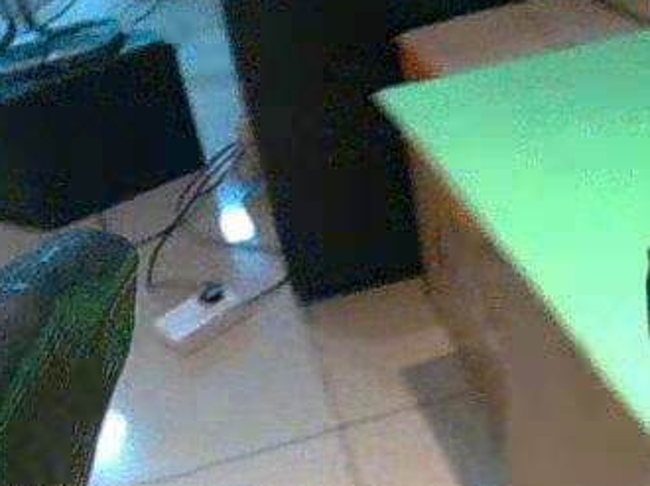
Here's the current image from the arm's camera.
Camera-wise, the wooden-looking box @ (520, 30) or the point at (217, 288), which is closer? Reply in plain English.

That would be the wooden-looking box @ (520, 30).

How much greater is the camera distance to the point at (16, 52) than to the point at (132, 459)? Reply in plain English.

41.6cm farther.

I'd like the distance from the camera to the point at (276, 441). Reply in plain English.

I'd say 96.7cm.

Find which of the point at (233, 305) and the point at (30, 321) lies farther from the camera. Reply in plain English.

The point at (233, 305), by depth.

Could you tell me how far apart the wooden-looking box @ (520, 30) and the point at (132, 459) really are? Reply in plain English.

That's roughly 68.0cm.

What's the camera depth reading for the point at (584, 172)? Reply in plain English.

I'd say 47.6cm.

